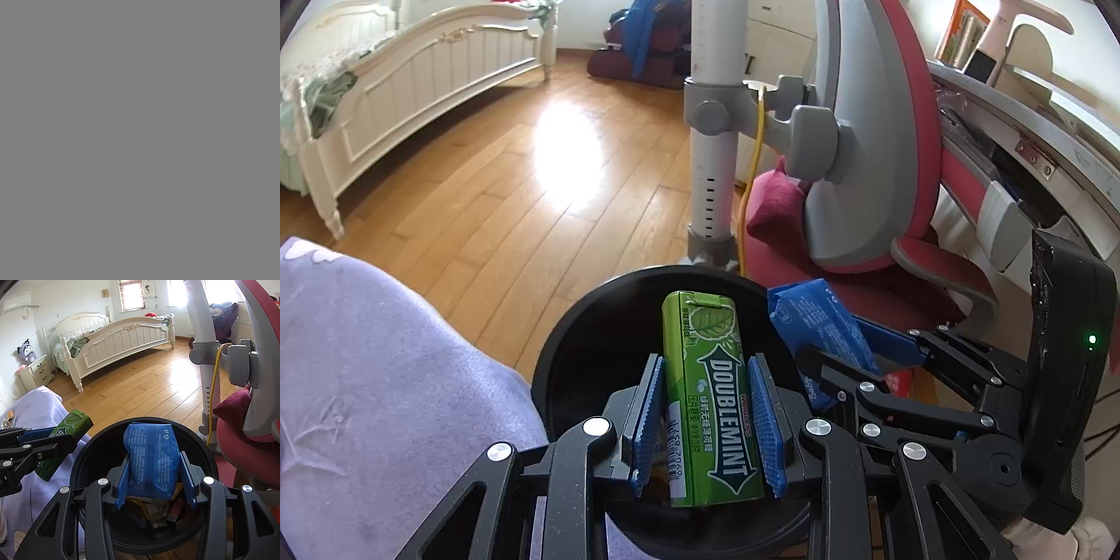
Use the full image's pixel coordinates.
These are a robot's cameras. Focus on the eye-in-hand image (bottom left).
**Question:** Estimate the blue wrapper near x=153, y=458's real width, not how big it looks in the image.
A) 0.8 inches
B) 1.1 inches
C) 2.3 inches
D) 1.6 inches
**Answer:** D)

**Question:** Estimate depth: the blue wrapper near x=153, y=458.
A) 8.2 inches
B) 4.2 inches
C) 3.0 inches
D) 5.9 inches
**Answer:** B)

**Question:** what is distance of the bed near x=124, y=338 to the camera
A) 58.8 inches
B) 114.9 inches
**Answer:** A)

